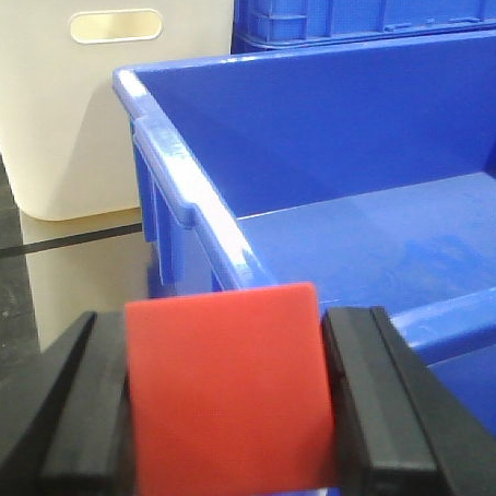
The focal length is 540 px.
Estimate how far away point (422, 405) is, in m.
0.078
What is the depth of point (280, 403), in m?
0.089
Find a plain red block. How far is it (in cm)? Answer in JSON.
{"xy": [232, 411], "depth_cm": 8.8}
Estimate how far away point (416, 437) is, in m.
0.071
